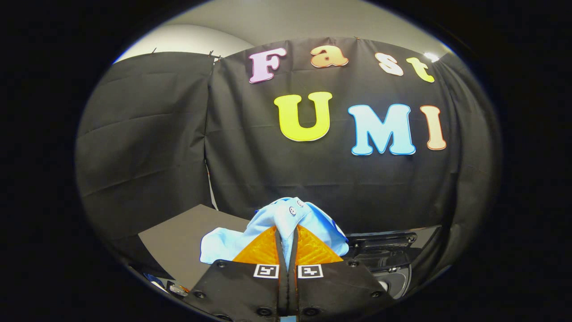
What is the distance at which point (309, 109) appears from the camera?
74.5 cm

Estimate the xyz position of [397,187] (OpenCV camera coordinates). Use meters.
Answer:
(0.589, 0.124, 0.637)

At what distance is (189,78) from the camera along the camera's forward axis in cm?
61.9

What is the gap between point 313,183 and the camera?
31.93 inches

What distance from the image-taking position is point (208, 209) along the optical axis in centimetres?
43.9

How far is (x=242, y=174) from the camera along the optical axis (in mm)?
862

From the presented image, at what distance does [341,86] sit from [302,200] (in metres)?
0.789

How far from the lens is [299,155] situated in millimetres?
808

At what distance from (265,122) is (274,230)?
2.575 ft

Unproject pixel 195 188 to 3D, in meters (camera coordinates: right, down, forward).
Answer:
(-0.590, 0.155, 0.772)

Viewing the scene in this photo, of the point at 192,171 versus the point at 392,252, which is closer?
the point at 392,252

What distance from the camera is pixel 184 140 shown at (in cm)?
69.6

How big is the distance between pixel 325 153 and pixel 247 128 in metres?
0.479

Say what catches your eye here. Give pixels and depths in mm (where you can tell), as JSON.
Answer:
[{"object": "washing machine", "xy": [386, 252], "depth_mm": 229}, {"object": "dark table", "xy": [178, 237], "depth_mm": 262}, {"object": "light blue shirt", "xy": [286, 219]}]

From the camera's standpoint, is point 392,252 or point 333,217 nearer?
point 392,252

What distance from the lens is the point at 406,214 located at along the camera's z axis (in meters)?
0.631

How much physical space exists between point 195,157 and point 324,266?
93.7 centimetres
